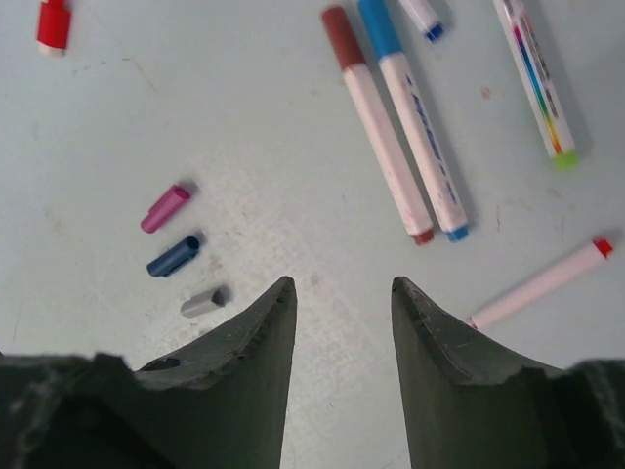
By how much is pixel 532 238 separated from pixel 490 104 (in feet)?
0.217

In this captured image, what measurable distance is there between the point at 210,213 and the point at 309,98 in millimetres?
96

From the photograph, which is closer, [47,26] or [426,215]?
[426,215]

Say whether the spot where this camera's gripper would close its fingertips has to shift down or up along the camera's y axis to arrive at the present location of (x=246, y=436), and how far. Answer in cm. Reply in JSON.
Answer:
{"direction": "down", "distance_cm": 2.0}

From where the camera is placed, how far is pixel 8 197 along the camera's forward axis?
13.70 inches

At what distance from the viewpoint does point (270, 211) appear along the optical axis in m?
0.249

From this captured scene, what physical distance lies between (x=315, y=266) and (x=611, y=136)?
15.8 cm

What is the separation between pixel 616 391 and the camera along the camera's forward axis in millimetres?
30

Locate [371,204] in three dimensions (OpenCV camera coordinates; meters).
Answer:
(0.032, -0.016, 0.222)

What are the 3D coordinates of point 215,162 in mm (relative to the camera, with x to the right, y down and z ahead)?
(-57, -43, 256)

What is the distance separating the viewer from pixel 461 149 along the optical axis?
0.196 meters

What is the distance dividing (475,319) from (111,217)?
24.9 centimetres

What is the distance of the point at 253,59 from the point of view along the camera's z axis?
0.754ft

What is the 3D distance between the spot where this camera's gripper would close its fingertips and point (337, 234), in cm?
8.7

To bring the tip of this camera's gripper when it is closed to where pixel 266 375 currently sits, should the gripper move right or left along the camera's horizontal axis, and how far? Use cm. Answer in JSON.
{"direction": "left", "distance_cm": 2.1}

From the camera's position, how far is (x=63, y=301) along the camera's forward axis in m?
0.352

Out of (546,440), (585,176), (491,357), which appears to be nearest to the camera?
(546,440)

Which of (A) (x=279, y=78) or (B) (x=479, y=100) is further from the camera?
(A) (x=279, y=78)

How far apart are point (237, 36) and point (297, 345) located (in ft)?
0.599

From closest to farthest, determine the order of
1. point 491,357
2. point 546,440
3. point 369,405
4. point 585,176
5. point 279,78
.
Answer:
point 546,440, point 491,357, point 585,176, point 279,78, point 369,405

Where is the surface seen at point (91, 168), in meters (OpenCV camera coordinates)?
(-0.152, -0.046, 0.301)

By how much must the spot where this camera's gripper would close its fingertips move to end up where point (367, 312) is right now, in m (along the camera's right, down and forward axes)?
(0.021, 0.026, 0.089)

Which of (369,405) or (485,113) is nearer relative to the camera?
(485,113)

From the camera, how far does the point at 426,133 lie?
0.193m

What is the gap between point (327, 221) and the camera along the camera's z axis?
23.5cm

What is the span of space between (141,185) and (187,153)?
0.045 meters

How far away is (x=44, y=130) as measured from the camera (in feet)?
1.022
